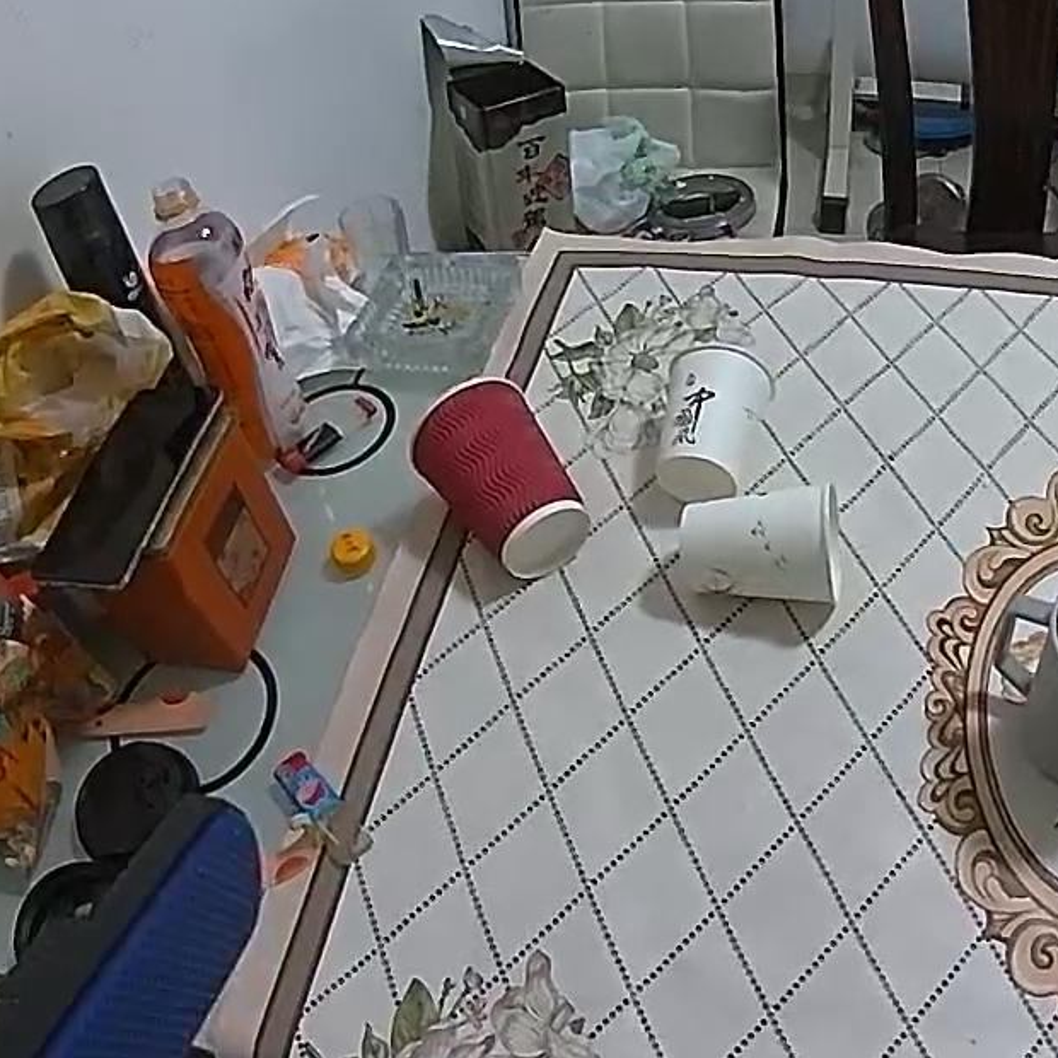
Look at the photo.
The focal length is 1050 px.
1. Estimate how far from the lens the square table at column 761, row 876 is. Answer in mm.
525 millimeters
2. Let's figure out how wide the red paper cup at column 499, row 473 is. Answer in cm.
7.8 centimeters
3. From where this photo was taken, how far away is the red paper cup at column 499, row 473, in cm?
64.4 centimeters
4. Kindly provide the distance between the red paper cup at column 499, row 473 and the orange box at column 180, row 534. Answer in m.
0.201 meters
